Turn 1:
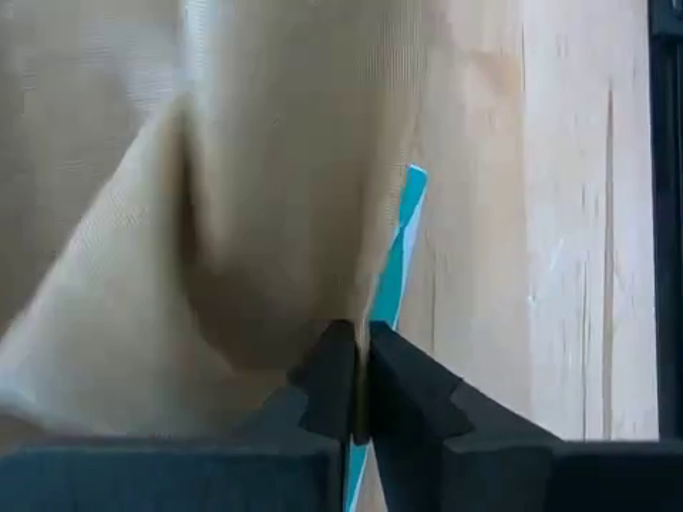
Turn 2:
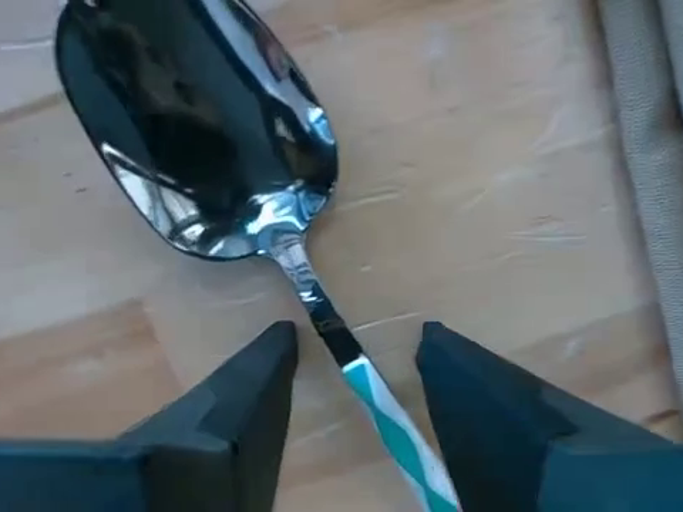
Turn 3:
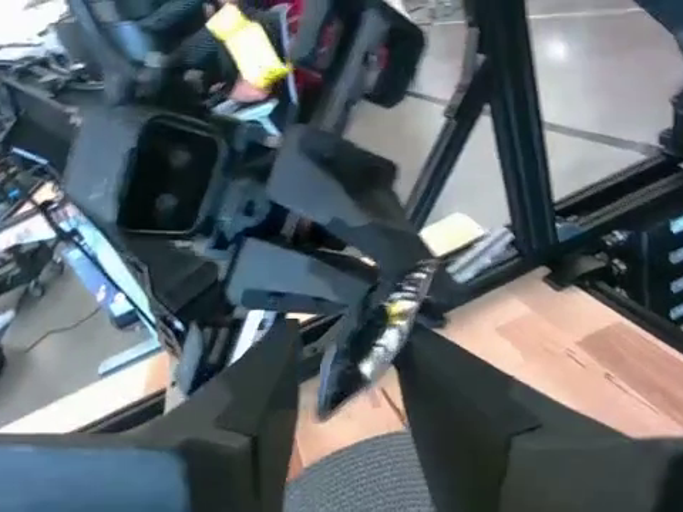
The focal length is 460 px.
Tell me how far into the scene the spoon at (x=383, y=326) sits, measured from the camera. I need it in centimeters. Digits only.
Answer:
11.5
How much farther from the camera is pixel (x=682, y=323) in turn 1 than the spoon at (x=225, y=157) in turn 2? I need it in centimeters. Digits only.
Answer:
8.4
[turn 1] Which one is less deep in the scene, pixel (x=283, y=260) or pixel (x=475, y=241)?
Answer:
pixel (x=283, y=260)
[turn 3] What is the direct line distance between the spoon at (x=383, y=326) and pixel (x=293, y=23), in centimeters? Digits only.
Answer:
12.9
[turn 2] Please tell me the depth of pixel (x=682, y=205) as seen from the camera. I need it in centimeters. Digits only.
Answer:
10.4
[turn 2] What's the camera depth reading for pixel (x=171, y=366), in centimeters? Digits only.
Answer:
10.8
